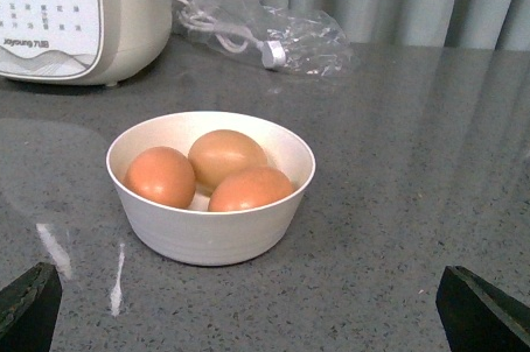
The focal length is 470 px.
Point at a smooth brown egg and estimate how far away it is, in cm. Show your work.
Pixel: (221, 153)
Edge pixels: (194, 169), (253, 141)
Apparent span = sqrt((253 - 194)^2 + (169 - 141)^2) = 65 px
Actual span ≈ 4.1 cm
Distance from the camera = focal length * actual span / apparent span = 470 * 4.1 / 65 = 29.6 cm
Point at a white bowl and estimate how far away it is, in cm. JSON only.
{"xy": [195, 237], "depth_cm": 23.0}
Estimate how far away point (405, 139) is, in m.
0.397
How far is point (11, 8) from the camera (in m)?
0.412
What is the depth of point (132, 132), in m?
0.289
